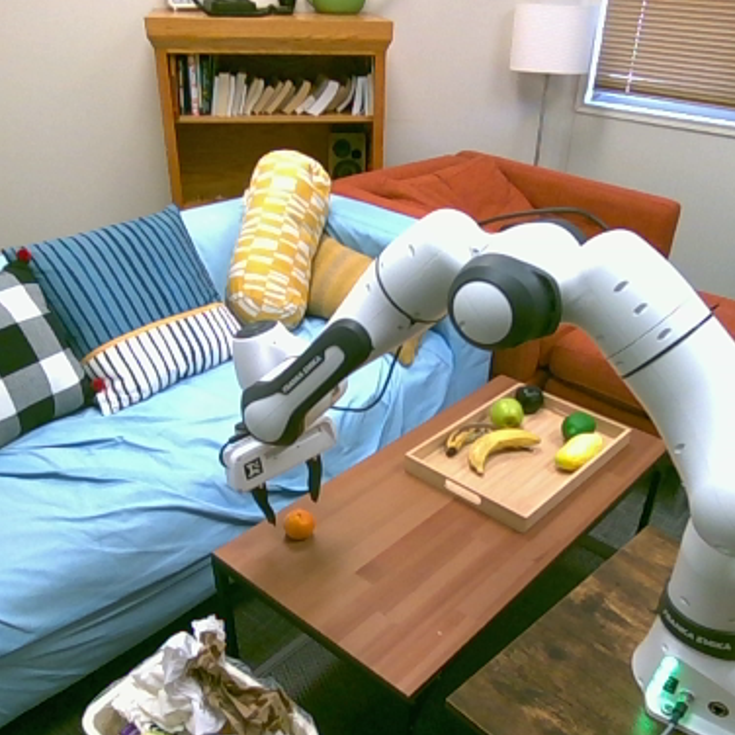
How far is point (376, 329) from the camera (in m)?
0.955
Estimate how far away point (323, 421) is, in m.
1.282
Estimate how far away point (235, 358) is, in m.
1.159
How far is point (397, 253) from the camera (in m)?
0.909
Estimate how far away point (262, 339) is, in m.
1.130
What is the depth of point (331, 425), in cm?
129.6
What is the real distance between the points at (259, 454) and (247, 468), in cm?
2.9
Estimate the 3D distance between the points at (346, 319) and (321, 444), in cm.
38.1
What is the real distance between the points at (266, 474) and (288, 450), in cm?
5.2
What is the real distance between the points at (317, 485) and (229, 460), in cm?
19.0
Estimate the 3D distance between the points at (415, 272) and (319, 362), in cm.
17.4
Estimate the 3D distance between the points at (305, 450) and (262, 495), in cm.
10.3
